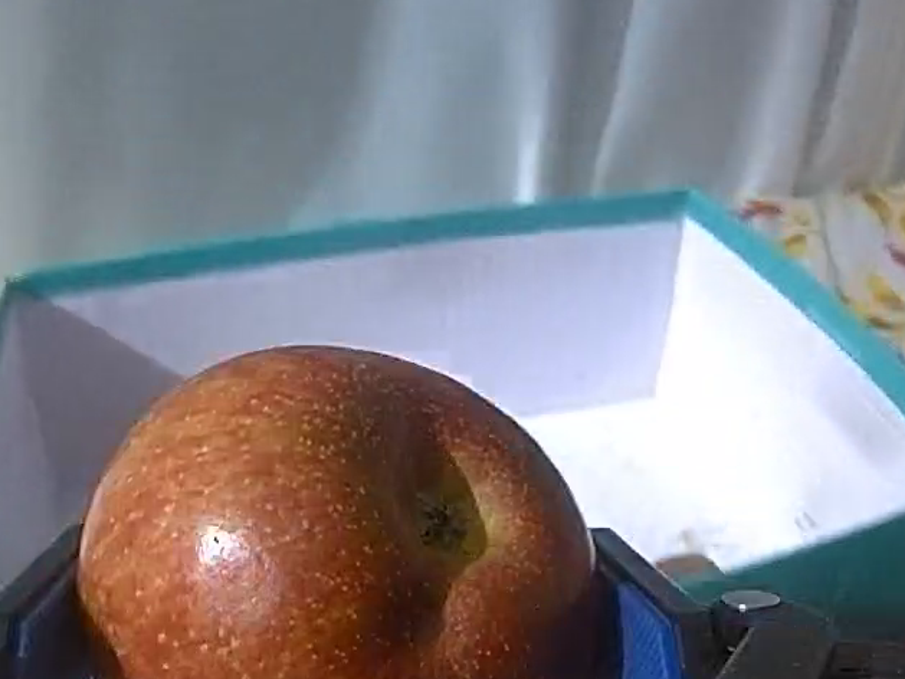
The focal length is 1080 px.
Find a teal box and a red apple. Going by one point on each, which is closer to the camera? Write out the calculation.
Teal box: pixel (712, 413), depth ~ 44.9 cm
Red apple: pixel (337, 581), depth ~ 10.0 cm
Comparison: 10.0 < 44.9
Closer to the camera: red apple
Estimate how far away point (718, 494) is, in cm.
43.6
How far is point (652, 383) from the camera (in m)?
0.49
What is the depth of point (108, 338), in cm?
42.1
